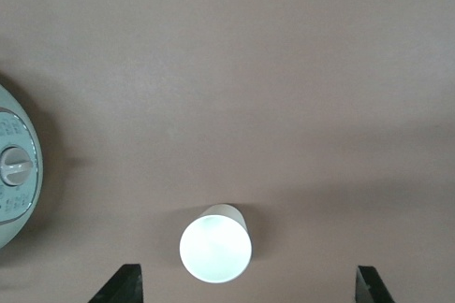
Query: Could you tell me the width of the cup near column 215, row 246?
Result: 0.080 m
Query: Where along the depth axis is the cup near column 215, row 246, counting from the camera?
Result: 0.389 m
